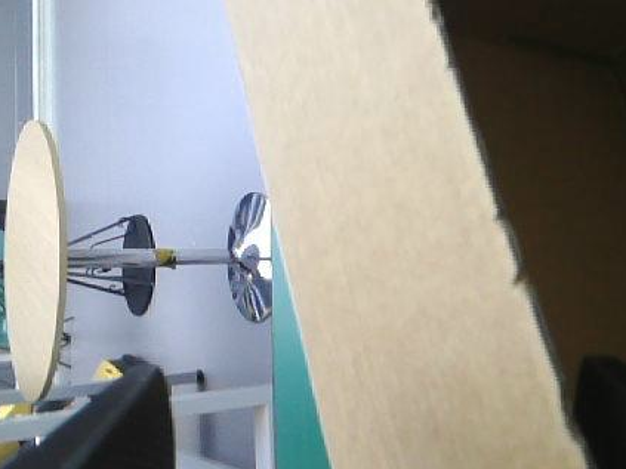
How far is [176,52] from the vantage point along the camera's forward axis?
10.517 ft

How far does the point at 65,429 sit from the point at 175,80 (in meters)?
3.23

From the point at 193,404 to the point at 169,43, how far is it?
187.2 cm

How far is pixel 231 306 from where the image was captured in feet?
8.86

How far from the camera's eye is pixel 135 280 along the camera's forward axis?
3492 millimetres

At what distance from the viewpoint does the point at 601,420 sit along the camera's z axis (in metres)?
0.10

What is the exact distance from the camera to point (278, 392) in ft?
1.92

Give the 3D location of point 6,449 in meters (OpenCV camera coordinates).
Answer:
(-1.155, 0.815, 2.914)

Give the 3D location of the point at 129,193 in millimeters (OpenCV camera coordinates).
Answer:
(-889, -203, 3649)

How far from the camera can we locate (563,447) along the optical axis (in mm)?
96

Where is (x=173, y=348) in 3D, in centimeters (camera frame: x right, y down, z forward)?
(-58.1, 48.0, 314.7)

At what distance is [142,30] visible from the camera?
3575mm

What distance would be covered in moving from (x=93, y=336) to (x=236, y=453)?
177.0 centimetres

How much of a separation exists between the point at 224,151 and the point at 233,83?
0.840 feet

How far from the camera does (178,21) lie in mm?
3206

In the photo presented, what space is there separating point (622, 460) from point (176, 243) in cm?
310.3

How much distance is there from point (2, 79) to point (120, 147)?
197.4 centimetres

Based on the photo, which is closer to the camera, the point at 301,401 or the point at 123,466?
the point at 123,466

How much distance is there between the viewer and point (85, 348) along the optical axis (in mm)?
4137
